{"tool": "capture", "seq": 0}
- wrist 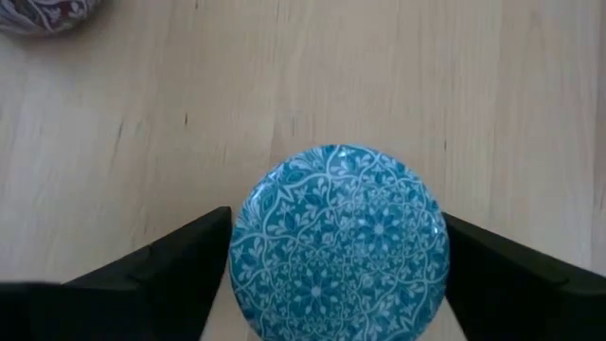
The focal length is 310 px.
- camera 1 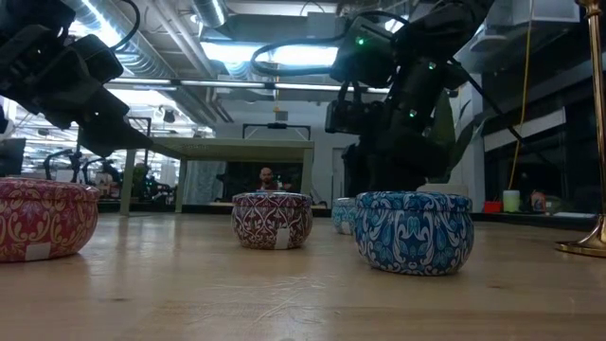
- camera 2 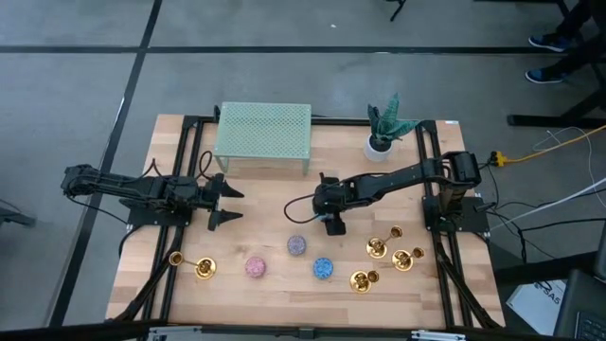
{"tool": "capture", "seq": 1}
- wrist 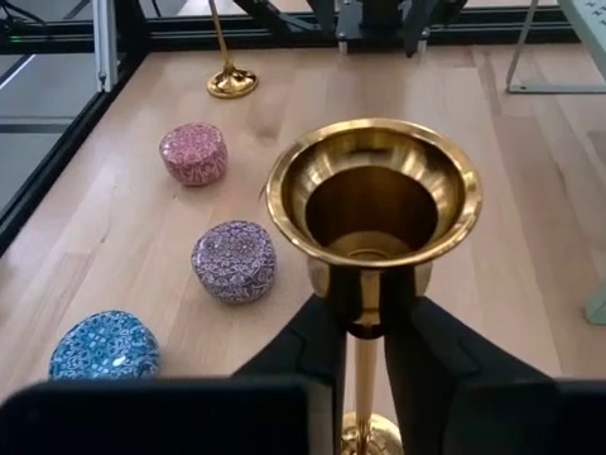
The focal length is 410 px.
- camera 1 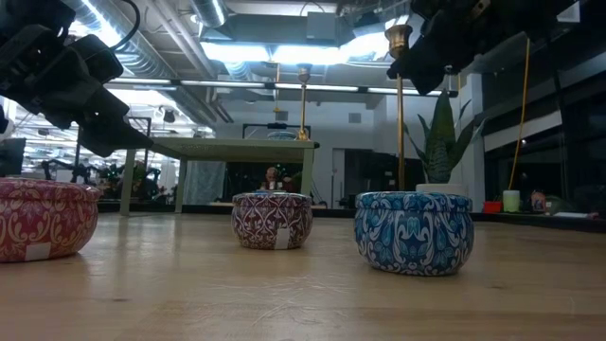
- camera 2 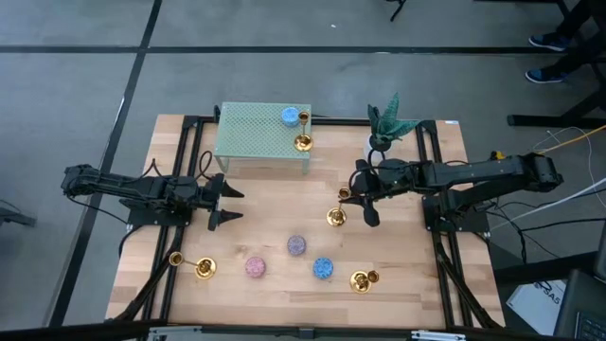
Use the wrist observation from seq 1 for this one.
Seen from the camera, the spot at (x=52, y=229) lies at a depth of 41.0 cm.
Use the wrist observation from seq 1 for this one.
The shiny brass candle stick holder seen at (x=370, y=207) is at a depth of 9.0 cm.
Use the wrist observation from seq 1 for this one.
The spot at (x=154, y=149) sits 47.3 cm from the camera.
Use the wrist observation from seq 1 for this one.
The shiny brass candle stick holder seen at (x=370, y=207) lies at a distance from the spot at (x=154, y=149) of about 43.2 cm.
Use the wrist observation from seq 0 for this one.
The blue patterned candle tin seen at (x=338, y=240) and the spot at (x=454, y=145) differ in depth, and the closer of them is the blue patterned candle tin seen at (x=338, y=240).
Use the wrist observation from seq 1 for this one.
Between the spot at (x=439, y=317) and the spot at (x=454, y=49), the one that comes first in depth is the spot at (x=439, y=317).
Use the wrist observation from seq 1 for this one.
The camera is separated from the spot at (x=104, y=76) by 56.2 cm.
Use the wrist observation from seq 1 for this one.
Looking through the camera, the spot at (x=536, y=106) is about 44.8 cm away.
